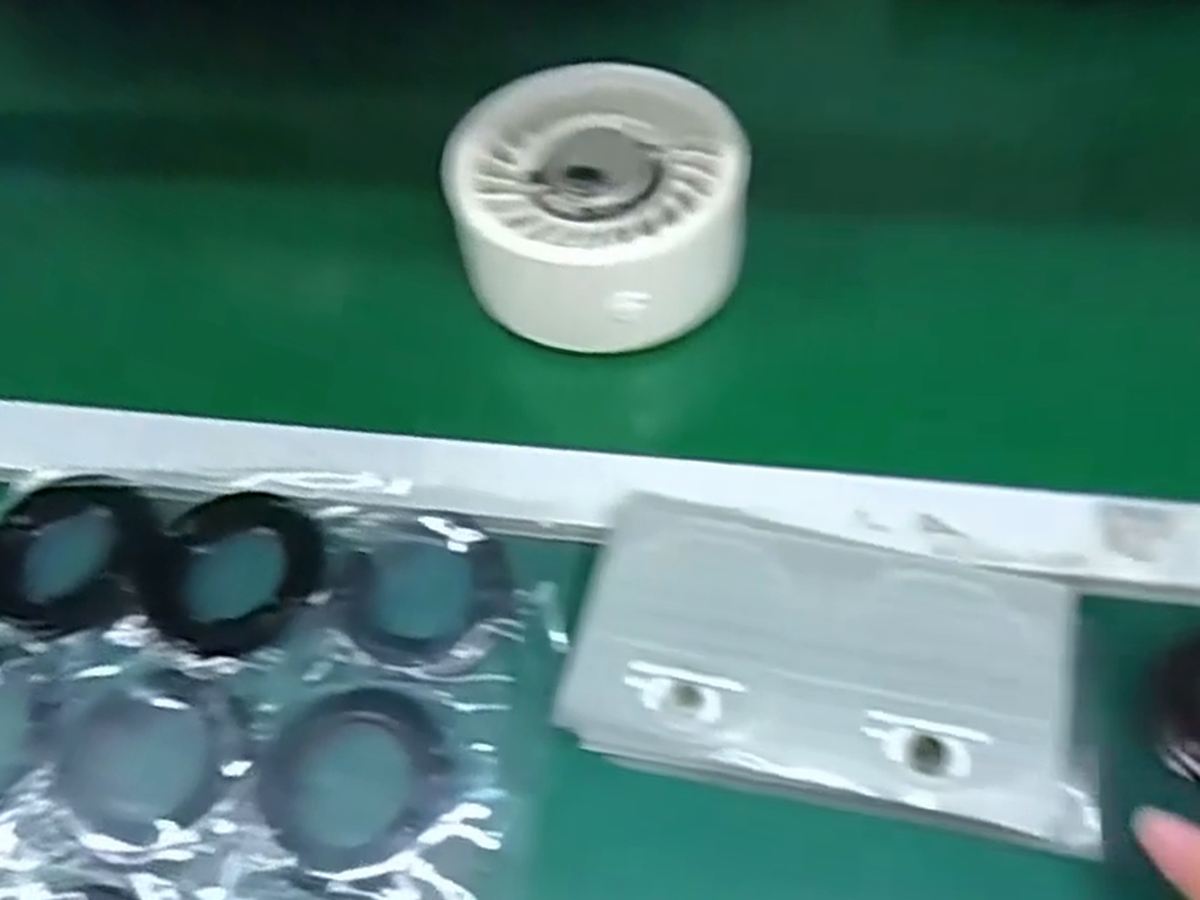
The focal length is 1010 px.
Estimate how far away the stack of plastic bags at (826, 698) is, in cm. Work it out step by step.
Edge pixels: (560, 676), (1096, 788)
Actual size ≈ 21.0 cm
Size in pixels = √((1096 - 560)² + (788 - 676)²) = 548 px
Distance = focal length · actual size / size in pixels = 1010 · 21.0 / 548 = 38.7 cm
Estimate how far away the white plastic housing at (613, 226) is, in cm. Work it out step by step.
Edge pixels: (439, 172), (751, 172)
Actual size ≈ 15.6 cm
Size in pixels = 751 - 439 = 312 px
Distance = focal length · actual size / size in pixels = 1010 · 15.6 / 312 = 50.5 cm
